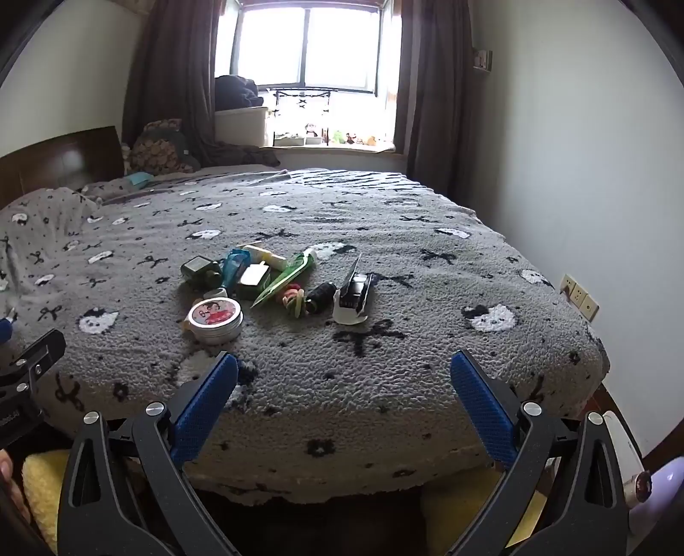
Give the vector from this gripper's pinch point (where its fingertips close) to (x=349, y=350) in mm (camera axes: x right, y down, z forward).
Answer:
(9, 40, 160)

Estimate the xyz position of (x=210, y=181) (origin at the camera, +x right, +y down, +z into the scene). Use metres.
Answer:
(-0.654, -0.499, 1.135)

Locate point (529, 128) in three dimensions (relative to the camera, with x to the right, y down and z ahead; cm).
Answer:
(107.6, -87.8, 102.8)

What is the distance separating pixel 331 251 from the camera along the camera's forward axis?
50.4 centimetres

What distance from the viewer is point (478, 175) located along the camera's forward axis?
160.6cm

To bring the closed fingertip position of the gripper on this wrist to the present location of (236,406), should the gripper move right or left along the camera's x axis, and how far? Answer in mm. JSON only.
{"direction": "left", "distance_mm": 104}

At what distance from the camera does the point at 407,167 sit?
1738mm

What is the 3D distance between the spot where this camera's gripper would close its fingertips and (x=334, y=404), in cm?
13.7

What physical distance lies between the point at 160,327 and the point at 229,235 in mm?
317

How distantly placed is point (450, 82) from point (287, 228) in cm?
166.2

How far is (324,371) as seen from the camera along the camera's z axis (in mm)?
263

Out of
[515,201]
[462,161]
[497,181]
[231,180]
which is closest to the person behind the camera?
[231,180]

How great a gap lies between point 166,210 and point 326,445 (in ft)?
2.894

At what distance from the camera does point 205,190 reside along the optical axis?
3.135 ft

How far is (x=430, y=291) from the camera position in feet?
1.305

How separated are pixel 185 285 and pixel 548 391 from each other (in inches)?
22.33

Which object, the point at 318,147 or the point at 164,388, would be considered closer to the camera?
the point at 164,388

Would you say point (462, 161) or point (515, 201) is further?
point (462, 161)

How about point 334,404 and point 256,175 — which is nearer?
point 334,404

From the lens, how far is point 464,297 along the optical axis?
390 mm

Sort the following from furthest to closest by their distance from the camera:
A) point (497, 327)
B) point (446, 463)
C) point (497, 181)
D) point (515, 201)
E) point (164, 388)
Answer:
point (497, 181), point (515, 201), point (497, 327), point (446, 463), point (164, 388)

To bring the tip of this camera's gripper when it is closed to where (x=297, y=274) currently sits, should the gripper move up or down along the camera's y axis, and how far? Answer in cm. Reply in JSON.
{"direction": "up", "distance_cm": 4.6}

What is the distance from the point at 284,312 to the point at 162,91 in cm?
202.4

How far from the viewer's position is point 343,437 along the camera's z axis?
8.90 inches

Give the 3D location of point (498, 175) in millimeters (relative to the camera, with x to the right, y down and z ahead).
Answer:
(1027, -689, 1403)

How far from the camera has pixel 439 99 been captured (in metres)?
1.392

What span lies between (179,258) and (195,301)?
198 millimetres
